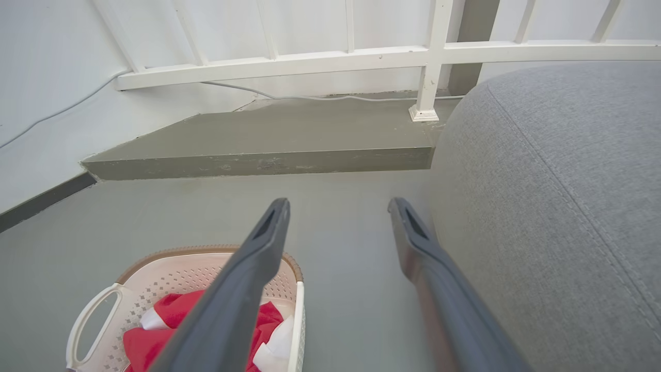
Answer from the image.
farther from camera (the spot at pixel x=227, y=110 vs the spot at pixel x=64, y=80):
The spot at pixel x=227, y=110.
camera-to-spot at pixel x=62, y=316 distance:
483 mm.
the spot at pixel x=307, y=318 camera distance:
435 mm.
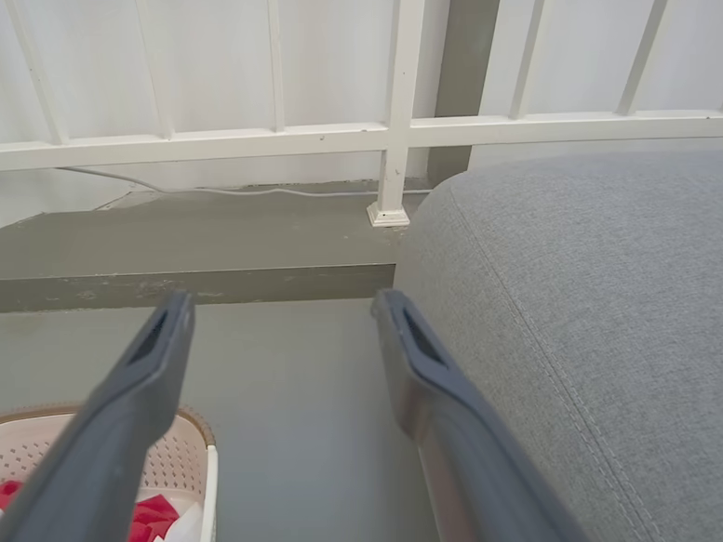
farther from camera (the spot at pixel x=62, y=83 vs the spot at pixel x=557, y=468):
The spot at pixel x=62, y=83.
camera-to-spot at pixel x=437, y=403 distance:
80 mm.
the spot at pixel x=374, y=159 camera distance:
1068 mm.
